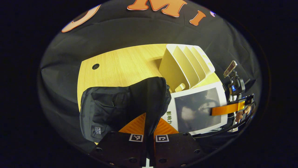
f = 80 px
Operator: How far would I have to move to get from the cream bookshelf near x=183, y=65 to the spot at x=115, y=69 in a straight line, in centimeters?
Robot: ~40.4cm.
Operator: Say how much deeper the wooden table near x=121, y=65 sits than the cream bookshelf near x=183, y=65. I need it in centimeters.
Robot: ~9.6cm.
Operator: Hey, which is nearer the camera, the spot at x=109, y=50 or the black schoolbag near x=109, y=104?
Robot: The black schoolbag near x=109, y=104.
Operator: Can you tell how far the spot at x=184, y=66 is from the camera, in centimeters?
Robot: ~34.9cm.
